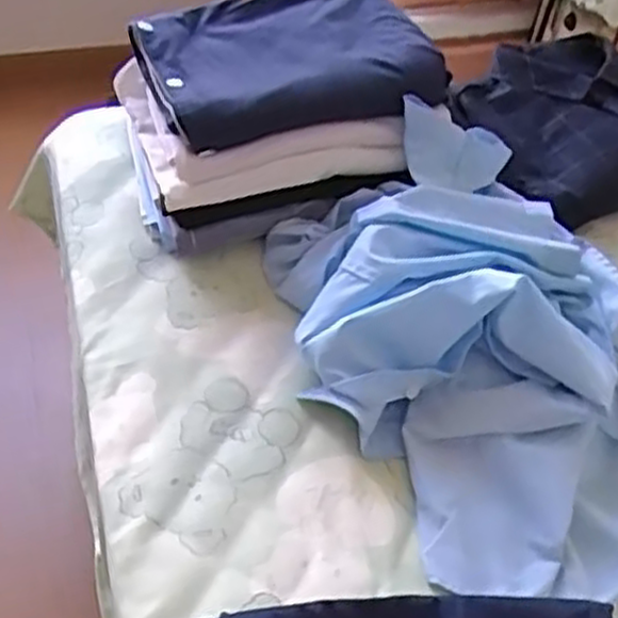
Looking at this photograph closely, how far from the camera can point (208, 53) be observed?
826mm

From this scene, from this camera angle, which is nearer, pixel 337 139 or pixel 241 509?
pixel 241 509

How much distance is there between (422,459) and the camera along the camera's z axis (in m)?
0.657

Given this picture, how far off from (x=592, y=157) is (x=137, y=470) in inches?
22.87

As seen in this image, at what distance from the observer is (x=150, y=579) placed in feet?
1.888

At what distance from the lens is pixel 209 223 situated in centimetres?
79.9

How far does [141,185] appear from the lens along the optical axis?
858 millimetres

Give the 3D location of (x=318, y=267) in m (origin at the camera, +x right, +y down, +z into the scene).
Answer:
(0.008, -0.037, 0.758)

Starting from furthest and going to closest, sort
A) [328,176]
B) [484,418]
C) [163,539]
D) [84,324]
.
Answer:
[328,176] → [84,324] → [484,418] → [163,539]

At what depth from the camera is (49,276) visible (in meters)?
1.532

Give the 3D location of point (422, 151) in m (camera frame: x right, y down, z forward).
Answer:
(0.107, -0.149, 0.800)

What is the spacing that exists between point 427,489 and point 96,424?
0.267 m

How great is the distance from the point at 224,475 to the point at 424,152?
362 mm

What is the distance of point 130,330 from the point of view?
73.7cm

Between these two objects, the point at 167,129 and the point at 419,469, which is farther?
the point at 167,129

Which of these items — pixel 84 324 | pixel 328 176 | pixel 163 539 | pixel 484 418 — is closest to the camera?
pixel 163 539

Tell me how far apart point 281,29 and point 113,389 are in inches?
16.05

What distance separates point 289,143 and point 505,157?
0.754 ft

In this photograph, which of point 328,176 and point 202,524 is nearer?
point 202,524

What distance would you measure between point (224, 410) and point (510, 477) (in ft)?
0.762

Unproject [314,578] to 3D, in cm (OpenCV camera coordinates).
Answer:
(0.4, 18.9, 58.4)

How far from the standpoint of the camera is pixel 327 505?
0.632 meters

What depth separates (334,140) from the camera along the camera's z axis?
802mm
